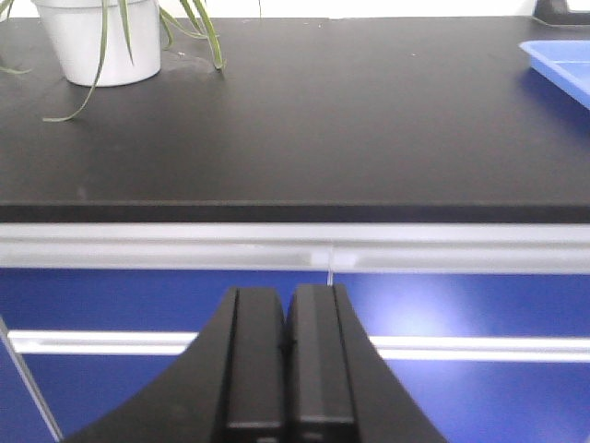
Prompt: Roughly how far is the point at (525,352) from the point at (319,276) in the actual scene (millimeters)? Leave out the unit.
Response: 266

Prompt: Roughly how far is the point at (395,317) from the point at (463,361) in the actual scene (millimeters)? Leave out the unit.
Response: 114

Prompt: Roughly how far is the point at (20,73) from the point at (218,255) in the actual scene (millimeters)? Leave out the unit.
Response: 467

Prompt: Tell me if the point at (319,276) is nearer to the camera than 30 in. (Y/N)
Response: Y

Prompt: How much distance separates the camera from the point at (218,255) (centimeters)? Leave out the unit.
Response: 46.4

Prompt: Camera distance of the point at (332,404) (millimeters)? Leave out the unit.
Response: 78

